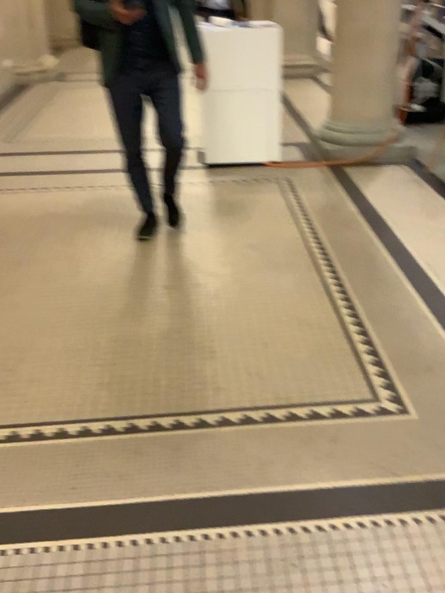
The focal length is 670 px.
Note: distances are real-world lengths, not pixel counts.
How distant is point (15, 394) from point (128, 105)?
186cm

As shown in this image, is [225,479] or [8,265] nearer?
[225,479]

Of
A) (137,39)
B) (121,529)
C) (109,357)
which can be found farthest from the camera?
(137,39)

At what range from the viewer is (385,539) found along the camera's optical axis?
188cm

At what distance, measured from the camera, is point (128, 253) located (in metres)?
3.73

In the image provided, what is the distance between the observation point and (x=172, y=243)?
151 inches

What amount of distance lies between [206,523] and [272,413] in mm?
554

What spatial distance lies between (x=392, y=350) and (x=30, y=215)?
2621 millimetres

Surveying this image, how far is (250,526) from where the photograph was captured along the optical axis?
193 cm

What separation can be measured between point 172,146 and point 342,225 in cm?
112

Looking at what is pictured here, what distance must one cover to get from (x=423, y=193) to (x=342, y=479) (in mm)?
2940

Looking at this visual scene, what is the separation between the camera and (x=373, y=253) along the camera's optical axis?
364 centimetres

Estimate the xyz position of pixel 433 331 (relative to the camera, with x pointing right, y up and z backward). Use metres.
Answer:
(0.90, -0.15, -2.86)

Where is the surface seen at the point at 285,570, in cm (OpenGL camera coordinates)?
(17, -72, -179)

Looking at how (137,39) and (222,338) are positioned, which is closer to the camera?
(222,338)

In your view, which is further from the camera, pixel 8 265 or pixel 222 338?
pixel 8 265

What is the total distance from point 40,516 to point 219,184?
10.6 ft

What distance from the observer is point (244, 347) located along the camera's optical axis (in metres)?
2.80

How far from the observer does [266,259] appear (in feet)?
11.8

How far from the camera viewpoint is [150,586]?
1.76 meters

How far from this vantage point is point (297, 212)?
14.0 ft

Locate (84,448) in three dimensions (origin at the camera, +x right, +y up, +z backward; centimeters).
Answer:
(-46, -50, -227)

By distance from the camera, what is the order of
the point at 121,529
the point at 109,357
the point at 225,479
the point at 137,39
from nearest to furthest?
the point at 121,529 < the point at 225,479 < the point at 109,357 < the point at 137,39
